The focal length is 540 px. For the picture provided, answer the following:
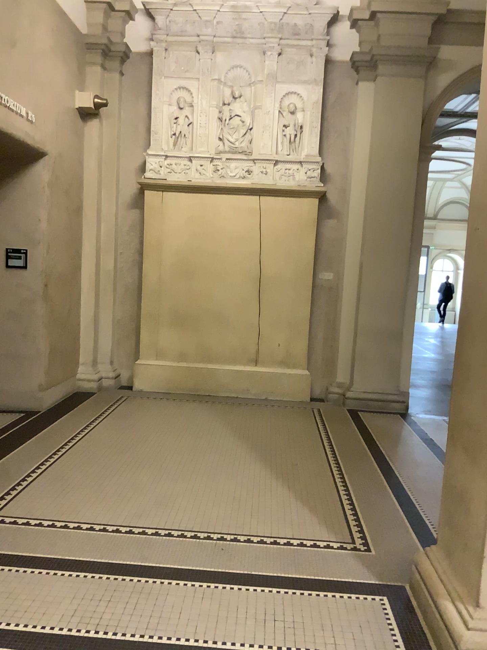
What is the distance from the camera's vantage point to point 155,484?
3934mm

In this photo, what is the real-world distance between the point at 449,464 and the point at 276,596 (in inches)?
42.1

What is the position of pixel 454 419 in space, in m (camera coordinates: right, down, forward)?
(1.02, 0.49, 2.61)

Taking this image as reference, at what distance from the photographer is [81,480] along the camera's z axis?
3.93 m

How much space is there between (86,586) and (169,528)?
0.71 m

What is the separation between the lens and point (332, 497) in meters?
3.89

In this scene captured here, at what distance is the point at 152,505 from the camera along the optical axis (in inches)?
142

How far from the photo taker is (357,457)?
471 cm

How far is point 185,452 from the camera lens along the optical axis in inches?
183

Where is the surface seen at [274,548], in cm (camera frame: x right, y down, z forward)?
(18, 134, 315)

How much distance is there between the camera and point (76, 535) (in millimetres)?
3156

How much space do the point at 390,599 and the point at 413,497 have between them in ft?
4.63

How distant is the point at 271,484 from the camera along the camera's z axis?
13.3 ft

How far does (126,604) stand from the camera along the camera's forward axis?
2.55 meters

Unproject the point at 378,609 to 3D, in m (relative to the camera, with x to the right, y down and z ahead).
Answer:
(0.65, 1.41, 2.62)
